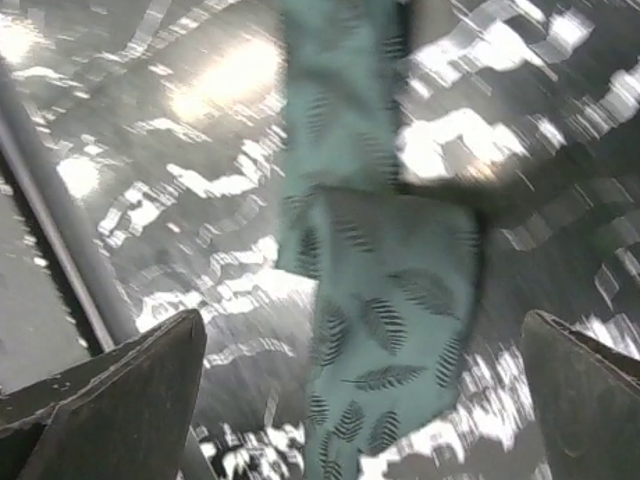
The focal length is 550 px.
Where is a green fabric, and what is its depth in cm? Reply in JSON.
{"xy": [393, 255], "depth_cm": 25.0}
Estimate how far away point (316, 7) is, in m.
0.268
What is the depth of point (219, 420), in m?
0.328
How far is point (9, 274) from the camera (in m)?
0.346
